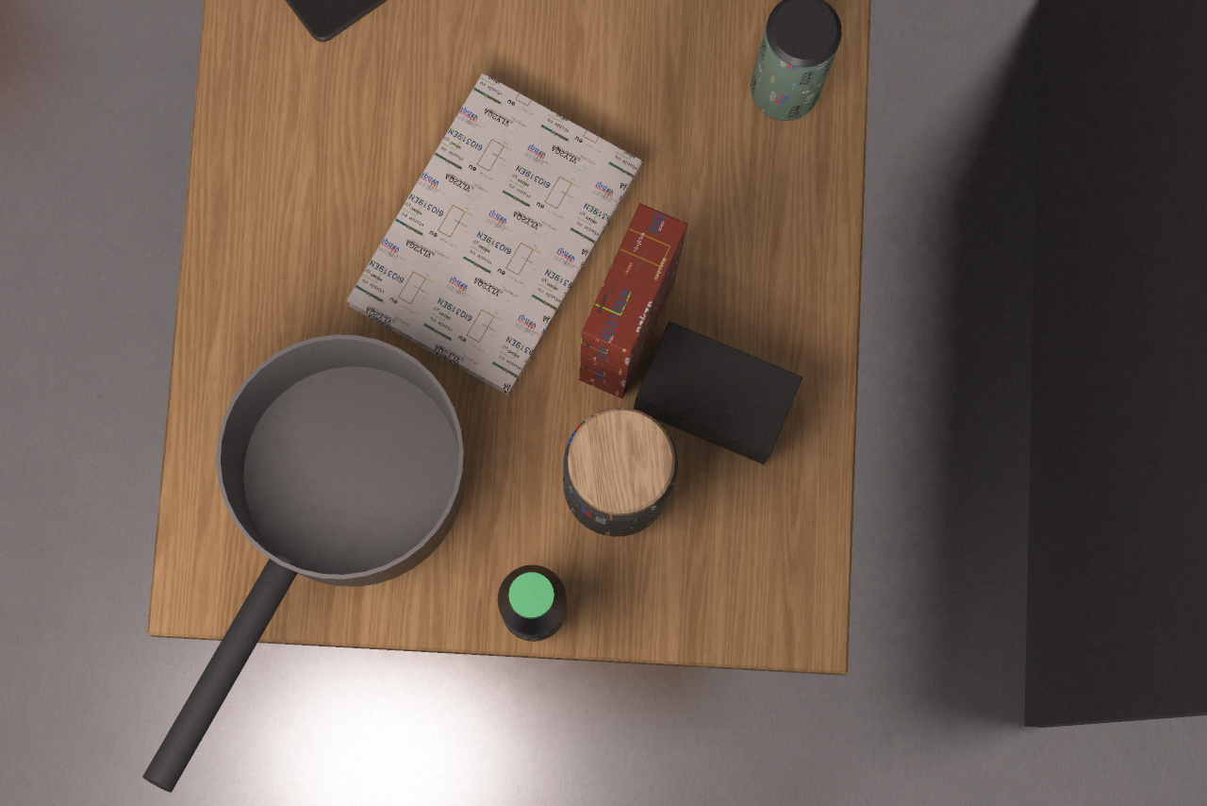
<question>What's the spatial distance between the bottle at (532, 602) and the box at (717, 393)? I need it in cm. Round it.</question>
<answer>Roughly 22cm.</answer>
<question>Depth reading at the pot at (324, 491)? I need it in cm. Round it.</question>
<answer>Roughly 155cm.</answer>
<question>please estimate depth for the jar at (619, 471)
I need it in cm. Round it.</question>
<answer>Roughly 143cm.</answer>
